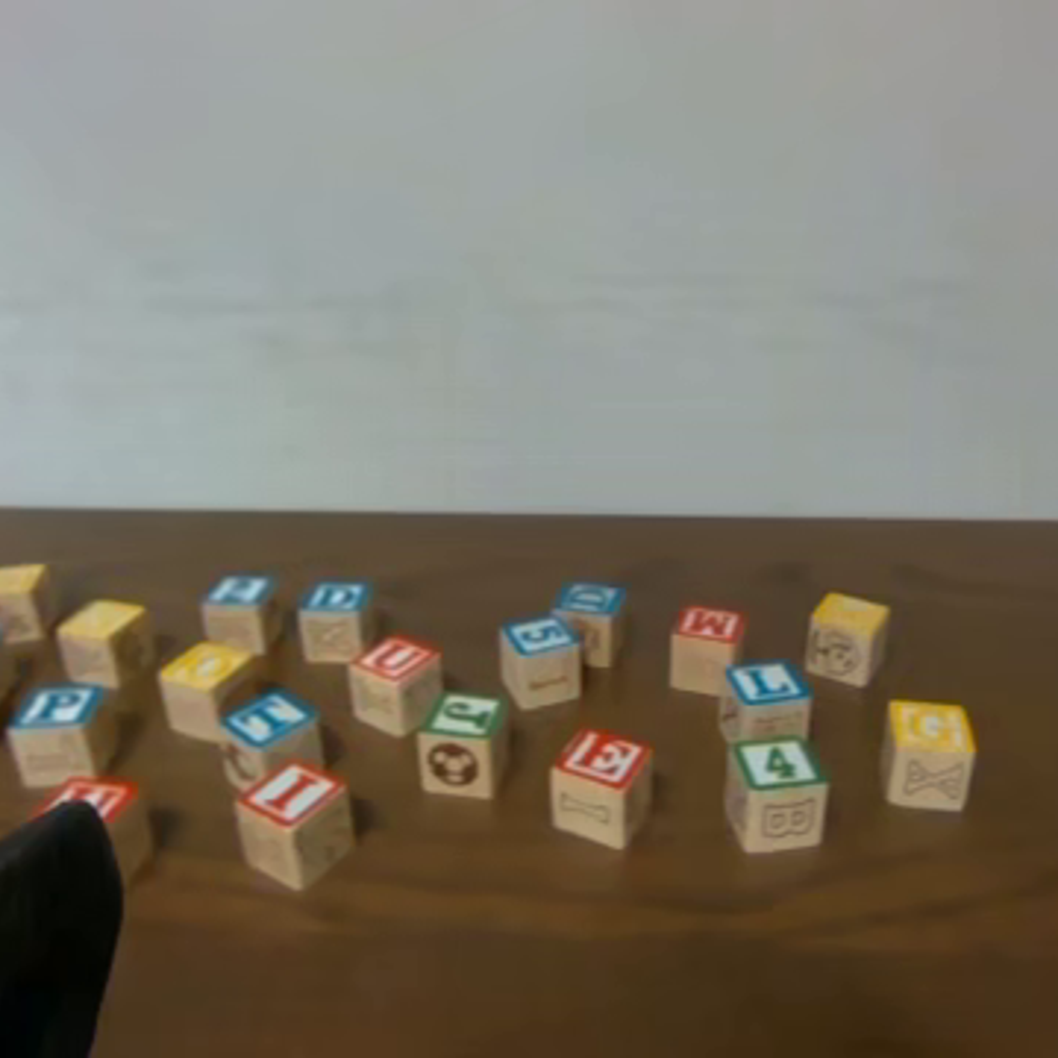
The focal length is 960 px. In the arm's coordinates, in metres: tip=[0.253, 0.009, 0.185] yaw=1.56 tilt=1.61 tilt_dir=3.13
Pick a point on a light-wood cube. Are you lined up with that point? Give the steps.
Light-wood cube: at (601, 774)
Spot straight below the gripper: below the picture
Offset right in the picture ≈ 0.007 m
Offset up in the picture ≈ 0.220 m
Picture right, in the arm's axes = (cos(yaw), sin(yaw)) = (cos(1.56), sin(1.56)) = (0.011, 1.000)
Picture up, in the arm's axes = (-sin(yaw), cos(yaw)) = (-1.000, 0.011)
Move = offset right × picture right + offset up × picture up = 0.007 × (0.011, 1.000) + 0.220 × (-1.000, 0.011) = (-0.220, 0.009) m
Goal = tip + move = (0.253, 0.009) + (-0.220, 0.009) = (0.033, 0.018) m
Distance to move = √((-0.220)² + 0.009²) = 0.220 m
Lined up (within 0.02 m)? 0.220 ≥ 0.02, so no
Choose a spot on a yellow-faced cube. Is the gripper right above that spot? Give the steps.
Yellow-faced cube: at (850, 618)
Spot straight below the gripper: below the picture
Offset right in the picture ≈ 0.128 m
Offset up in the picture ≈ 0.332 m
Picture right, in the arm's axes = (cos(yaw), sin(yaw)) = (cos(1.56), sin(1.56)) = (0.011, 1.000)
Picture up, in the arm's axes = (-sin(yaw), cos(yaw)) = (-1.000, 0.011)
Move = offset right × picture right + offset up × picture up = 0.128 × (0.011, 1.000) + 0.332 × (-1.000, 0.011) = (-0.331, 0.132) m
Goal = tip + move = (0.253, 0.009) + (-0.331, 0.132) = (-0.078, 0.141) m
Distance to move = √((-0.331)² + 0.132²) = 0.356 m
Lined up (within 0.02 m)? 0.356 ≥ 0.02, so no
